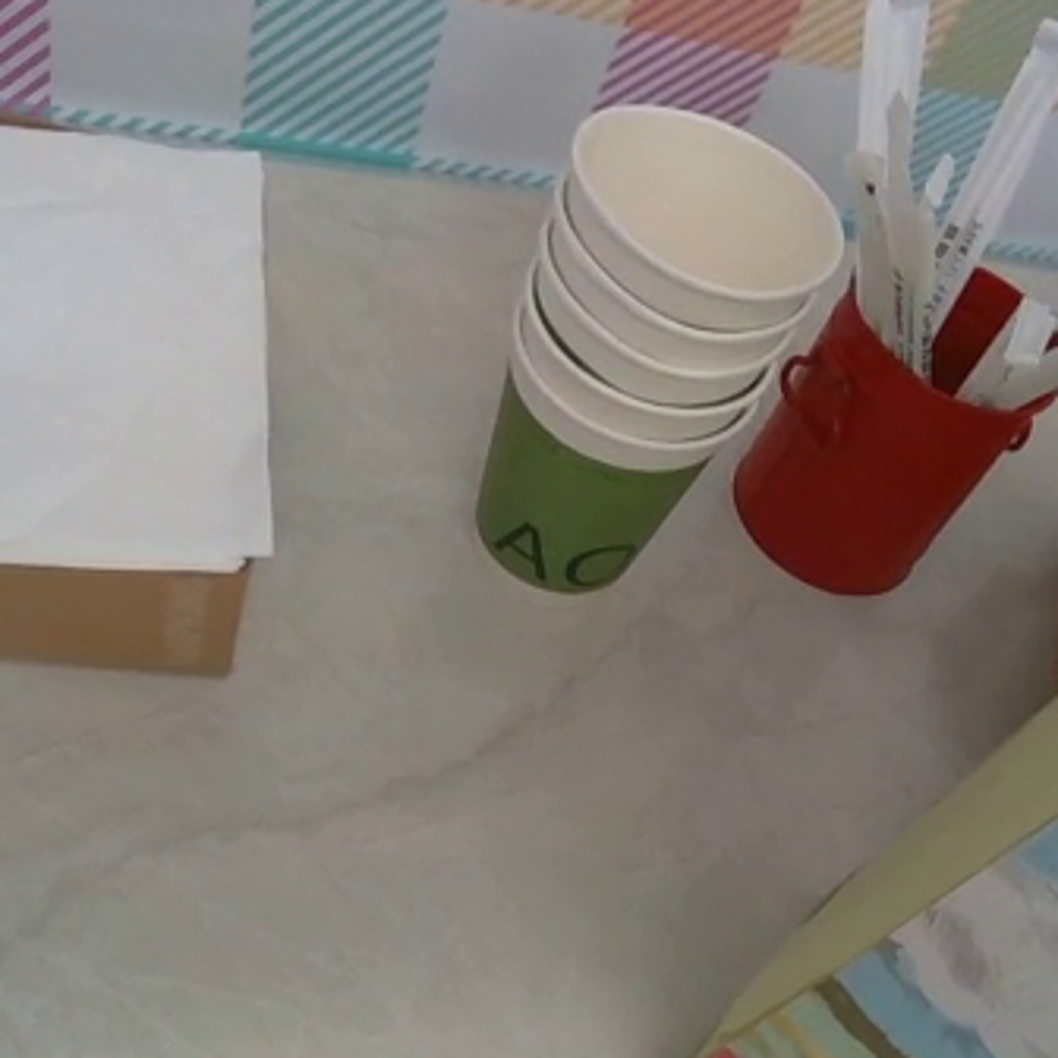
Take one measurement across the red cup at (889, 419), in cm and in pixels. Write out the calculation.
True size ≈ 14.8 cm
Edges: (769, 556), (1008, 284)
Apparent size = √((1008 - 769)² + (556 - 284)²) = 362 px
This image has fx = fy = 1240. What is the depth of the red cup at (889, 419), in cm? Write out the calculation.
Depth = focal length · true size / apparent size = 1240 · 14.8 / 362 = 50.7 cm
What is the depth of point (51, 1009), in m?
0.35
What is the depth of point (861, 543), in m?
0.52
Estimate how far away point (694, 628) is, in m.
0.50
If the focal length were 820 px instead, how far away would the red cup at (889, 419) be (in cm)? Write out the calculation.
Depth = focal length · true size / apparent size = 820 · 14.8 / 362 = 33.5 cm
